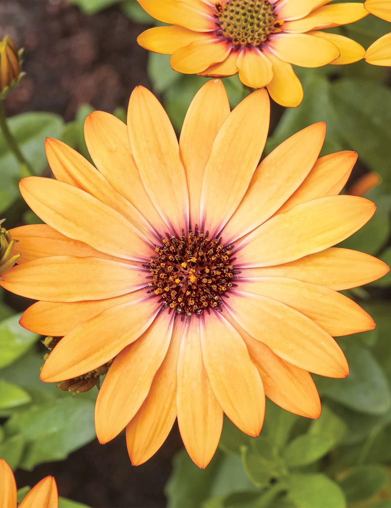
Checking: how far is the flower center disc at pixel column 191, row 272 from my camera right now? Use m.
About 0.126 m from the camera.

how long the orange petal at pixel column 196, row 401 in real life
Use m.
I'd put the orange petal at pixel column 196, row 401 at 0.023 m.

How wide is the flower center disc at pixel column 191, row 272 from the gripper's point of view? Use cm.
Maybe 1.5 cm.

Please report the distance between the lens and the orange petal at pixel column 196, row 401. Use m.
Estimated at 0.111 m.

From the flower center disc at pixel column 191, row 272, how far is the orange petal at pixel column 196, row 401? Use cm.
It comes to 2.5 cm.

